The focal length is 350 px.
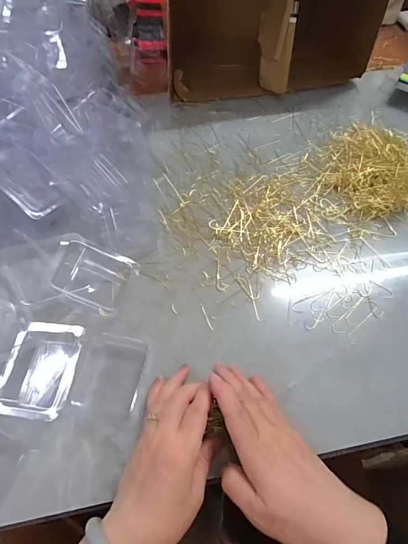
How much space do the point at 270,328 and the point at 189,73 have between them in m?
0.514

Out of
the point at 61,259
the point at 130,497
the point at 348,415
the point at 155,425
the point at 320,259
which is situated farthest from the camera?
the point at 320,259

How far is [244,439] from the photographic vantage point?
295mm

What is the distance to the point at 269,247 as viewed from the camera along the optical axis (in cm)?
45.7

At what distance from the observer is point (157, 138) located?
56.6 cm

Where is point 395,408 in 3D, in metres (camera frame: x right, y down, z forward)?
(0.200, 0.143, 0.365)

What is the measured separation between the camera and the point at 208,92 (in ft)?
2.126

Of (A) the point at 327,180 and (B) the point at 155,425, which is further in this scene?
(A) the point at 327,180

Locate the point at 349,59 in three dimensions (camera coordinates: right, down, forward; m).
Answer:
(0.256, -0.374, 0.610)

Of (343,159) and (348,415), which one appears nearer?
(348,415)

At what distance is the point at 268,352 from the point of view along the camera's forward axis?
0.388 metres

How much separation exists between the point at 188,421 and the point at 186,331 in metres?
0.110

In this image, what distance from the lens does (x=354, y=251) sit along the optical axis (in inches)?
18.03

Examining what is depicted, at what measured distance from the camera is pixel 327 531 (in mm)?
258

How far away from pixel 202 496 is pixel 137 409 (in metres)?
0.100

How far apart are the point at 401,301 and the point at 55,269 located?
1.344ft

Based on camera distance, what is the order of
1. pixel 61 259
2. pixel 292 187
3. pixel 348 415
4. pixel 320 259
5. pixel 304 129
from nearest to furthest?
pixel 348 415 → pixel 61 259 → pixel 320 259 → pixel 292 187 → pixel 304 129

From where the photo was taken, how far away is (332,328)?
403 mm

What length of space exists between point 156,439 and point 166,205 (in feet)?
0.996

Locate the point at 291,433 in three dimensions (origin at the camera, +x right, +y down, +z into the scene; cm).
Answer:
(7.8, 14.4, 31.5)

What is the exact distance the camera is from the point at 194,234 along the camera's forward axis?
0.471 m

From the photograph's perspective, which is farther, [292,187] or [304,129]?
[304,129]

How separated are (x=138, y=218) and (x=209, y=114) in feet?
0.849
